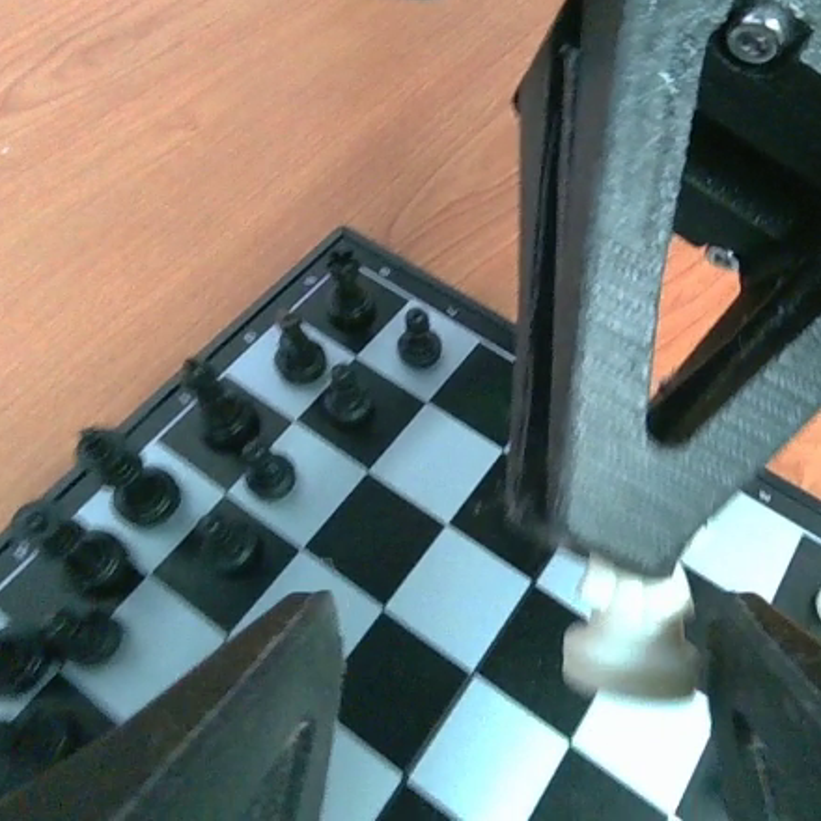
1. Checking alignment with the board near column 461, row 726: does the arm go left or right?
left
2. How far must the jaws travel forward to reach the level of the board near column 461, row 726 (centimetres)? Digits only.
6.8
